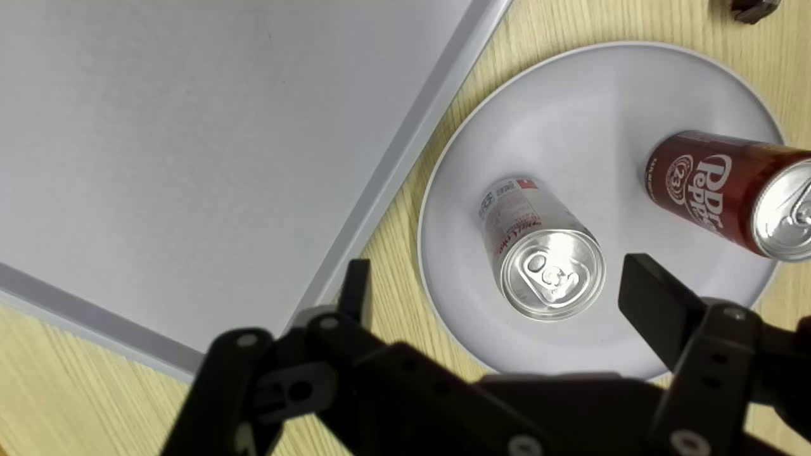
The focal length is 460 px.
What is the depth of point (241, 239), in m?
0.342
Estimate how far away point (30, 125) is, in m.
0.315
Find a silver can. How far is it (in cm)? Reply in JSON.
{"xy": [544, 253], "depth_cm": 23.2}
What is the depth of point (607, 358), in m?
0.376
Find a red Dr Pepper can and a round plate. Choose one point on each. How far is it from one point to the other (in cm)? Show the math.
Red Dr Pepper can: at (722, 190), depth ≈ 24.8 cm
Round plate: at (588, 114), depth ≈ 31.4 cm
Difference across the image ≈ 7.3 cm
Depth difference = 31.4 - 24.8 = 6.6 cm
Distance = √(difference across the image² + depth difference²) = √(7.3² + 6.6²) = 9.8 cm
